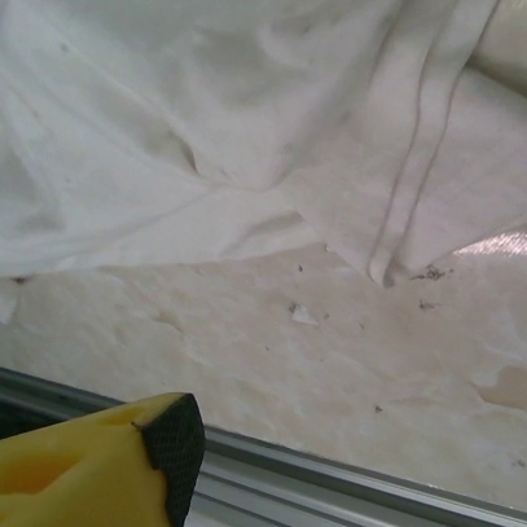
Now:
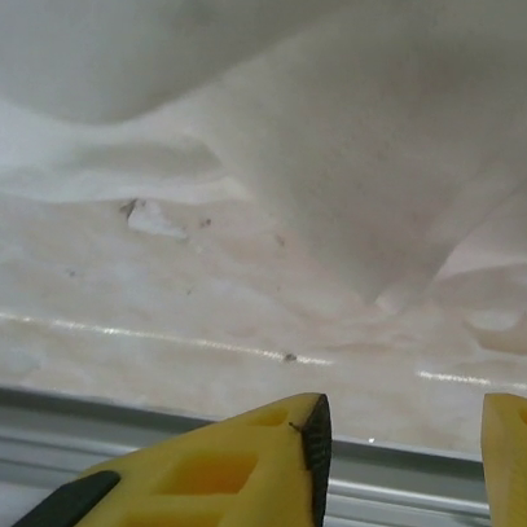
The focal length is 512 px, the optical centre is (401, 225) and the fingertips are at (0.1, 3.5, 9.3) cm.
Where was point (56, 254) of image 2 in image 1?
[261, 337]
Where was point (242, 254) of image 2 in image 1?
[345, 334]
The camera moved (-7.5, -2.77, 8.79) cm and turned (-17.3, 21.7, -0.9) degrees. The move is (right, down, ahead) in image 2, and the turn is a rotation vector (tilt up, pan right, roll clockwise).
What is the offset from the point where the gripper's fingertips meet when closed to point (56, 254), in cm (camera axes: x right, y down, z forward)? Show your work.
Match in image 1: (261, 337)
Lens distortion: small
Corrected for the turn = (261, 337) rotated by (17.3, -21.7, 0.9) degrees = (20, 181)
Shift in y = 181 − 254 = -73 px
Pixels from centre = 181 − 225 = -44 px
Depth = (focal length × move down − pixels from centre × move ahead) ÷ shift = (512 × (-2.77) − (-44) × 8.79) ÷ (-73) = (-1418.24 − (-386.76)) ÷ (-73) = -1031.48 ÷ (-73) = 14.1 cm
Right of the camera ≈ -9.7 cm
Down from the camera ≈ 0.8 cm
Offset = (right, down, depth) − fingertips = (-9.7, 0.8, 14.1) − (0.1, 3.5, 9.3) = (-9.8, -2.7, 4.8) cm
Is that point where the fingertips would close? no
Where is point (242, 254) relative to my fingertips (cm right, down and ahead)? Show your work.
Match in image 1: (345, 334)
Lens distortion: small
Corrected for the turn = (345, 334) rotated by (17.3, -21.7, 0.9) degrees = (131, 177)
Shift in x = 131 − 242 = -111 px
Pixels from centre = 131 − 401 = -270 px
Depth = (focal length × move right − pixels from centre × move ahead) ÷ shift = (512 × (-7.5) − (-270) × 8.79) ÷ (-111) = (-3840 − (-2373.3)) ÷ (-111) = -1466.7 ÷ (-111) = 13.2 cm
Right of the camera = (x − centre x) × depth ÷ focal length = (242 − 401) × 13.2 ÷ 512 = -4.1 cm
Down from the camera = (y − centre y) × depth ÷ focal length = (254 − 225) × 13.2 ÷ 512 = 0.7 cm
Offset = (right, down, depth) − fingertips = (-4.1, 0.7, 13.2) − (0.1, 3.5, 9.3) = (-4.2, -2.8, 3.9) cm
Is that point where the fingertips would close? no
